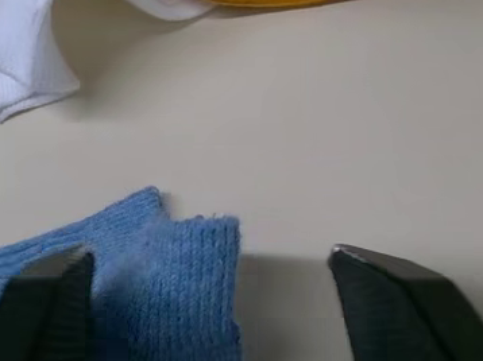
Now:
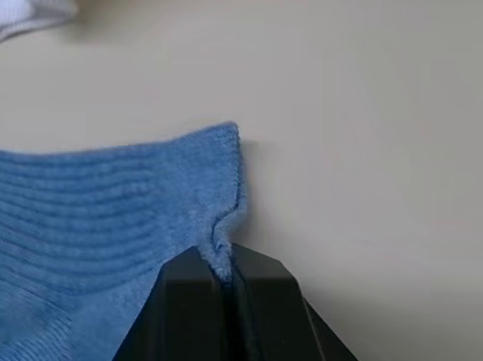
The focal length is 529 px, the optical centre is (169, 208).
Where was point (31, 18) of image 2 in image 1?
[31, 96]
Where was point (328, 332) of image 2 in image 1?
on the gripper
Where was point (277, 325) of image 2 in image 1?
on the gripper
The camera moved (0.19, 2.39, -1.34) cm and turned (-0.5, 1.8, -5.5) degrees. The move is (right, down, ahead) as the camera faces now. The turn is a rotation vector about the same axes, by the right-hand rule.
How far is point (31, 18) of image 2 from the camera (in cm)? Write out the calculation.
In image 1: (31, 96)
Lens distortion: small
Without the rotation = (31, 96) rotated by (0.5, -1.8, 5.5) degrees = (25, 77)
Disparity in y = 77 - 18 = 59 px
Pixels from centre = 77 - 208 = -131 px
Depth = (focal length * move down - pixels from centre * move ahead) / disparity = (529 * 2.39 - (-131) * (-1.34)) / 59 = (1264.31 - 175.54) / 59 = 1088.77 / 59 = 18.5 cm
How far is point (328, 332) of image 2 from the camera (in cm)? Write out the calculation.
In image 1: it moves with the camera, so can't triangulate
Estimated depth ≈ 7.1 cm
